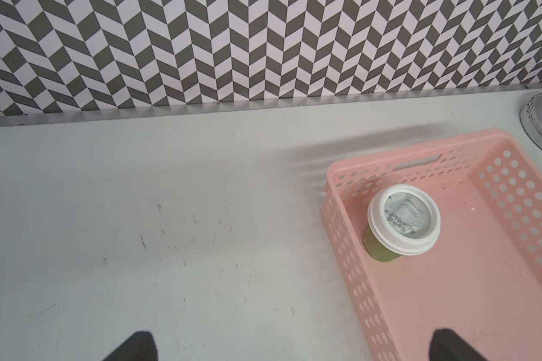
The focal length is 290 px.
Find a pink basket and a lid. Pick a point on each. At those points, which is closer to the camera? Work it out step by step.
Pink basket: pixel (517, 279), depth ≈ 35.3 cm
Lid: pixel (403, 212), depth ≈ 30.3 cm
Comparison: 30.3 < 35.3
Answer: lid
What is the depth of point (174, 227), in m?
0.346
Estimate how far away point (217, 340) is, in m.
0.289
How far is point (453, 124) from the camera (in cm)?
48.6
